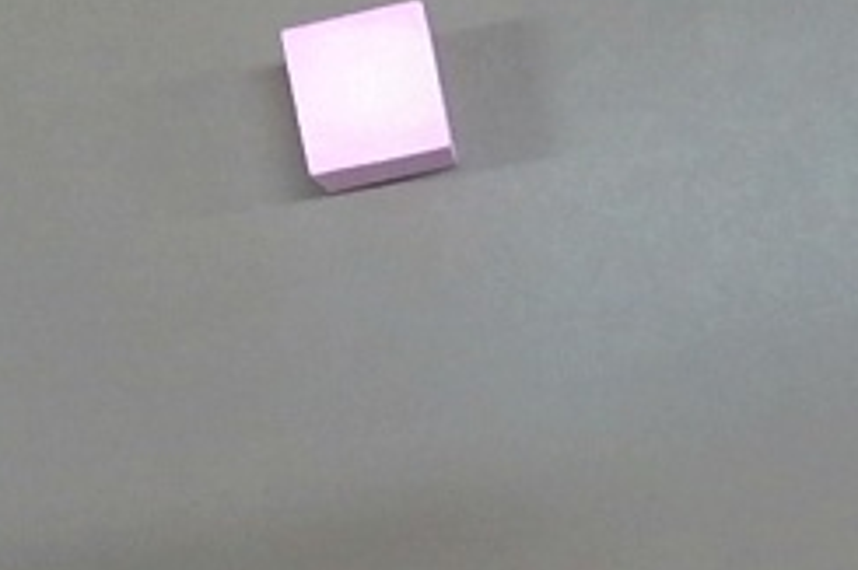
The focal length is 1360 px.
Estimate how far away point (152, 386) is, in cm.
62.4
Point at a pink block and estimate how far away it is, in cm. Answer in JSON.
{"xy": [362, 71], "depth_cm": 55.8}
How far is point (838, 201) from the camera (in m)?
0.616
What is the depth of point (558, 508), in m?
0.626
